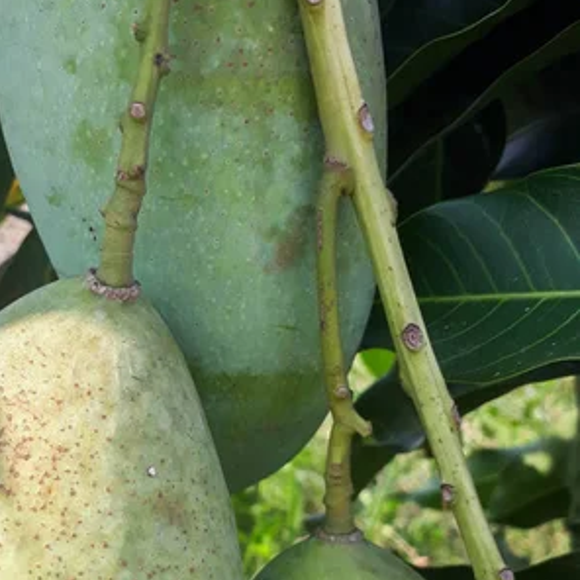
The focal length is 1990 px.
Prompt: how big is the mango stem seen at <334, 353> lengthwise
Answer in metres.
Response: Approx. 0.082 m

